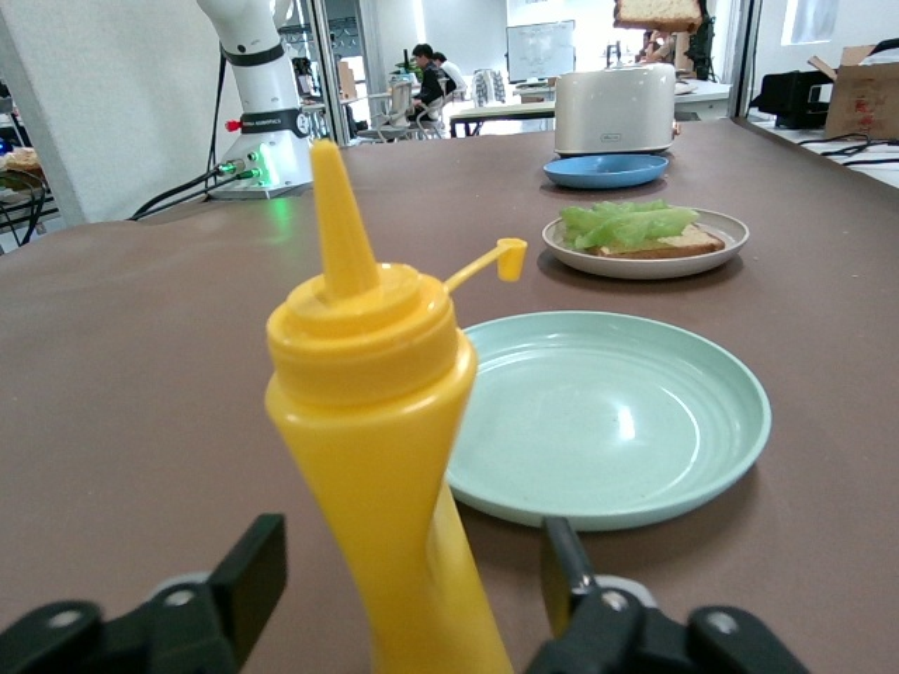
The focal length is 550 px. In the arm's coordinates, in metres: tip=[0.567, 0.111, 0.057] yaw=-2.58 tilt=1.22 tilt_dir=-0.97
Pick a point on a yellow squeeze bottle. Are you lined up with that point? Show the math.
Yellow squeeze bottle: at (372, 357)
Spot straight below the gripper: (442, 667)
Error right in the image ≈ 0.007 m, after correcting for the viewing angle (in raw pixels, the point is left of the landing spot)
Error up in the image ≈ -0.038 m, after correcting for the viewing angle (in raw pixels, the point is above the landing spot)
Image right, in the arm's axes = (cos(yaw), sin(yaw)) = (cos(-2.58), sin(-2.58)) = (-0.846, -0.533)
Image up, in the arm's axes = (-sin(yaw), cos(yaw)) = (0.533, -0.846)
Move = error right · image right + error up · image up = 0.007 · (-0.846, -0.533) + (-0.038) · (0.533, -0.846) = (-0.026, 0.028) m
New position = tip + move = (0.567, 0.111) + (-0.026, 0.028) = (0.541, 0.139) m
Distance to move = √((-0.026)² + 0.028²) = 0.038 m
Lined up (within 0.02 m)? 0.038 ≥ 0.02, so no
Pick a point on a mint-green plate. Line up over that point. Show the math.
Mint-green plate: at (607, 421)
Spot straight below the gripper: (442, 667)
Error right in the image ≈ 0.093 m
Error up in the image ≈ 0.128 m
Image right, in the arm's axes = (cos(yaw), sin(yaw)) = (cos(-2.58), sin(-2.58)) = (-0.846, -0.533)
Image up, in the arm's axes = (-sin(yaw), cos(yaw)) = (0.533, -0.846)
Move = error right · image right + error up · image up = 0.093 · (-0.846, -0.533) + 0.128 · (0.533, -0.846) = (-0.010, -0.158) m
New position = tip + move = (0.567, 0.111) + (-0.010, -0.158) = (0.557, -0.047) m
Distance to move = √((-0.010)² + (-0.158)²) = 0.158 m
Lined up before the move (within 0.02 m)? 0.158 ≥ 0.02, so no
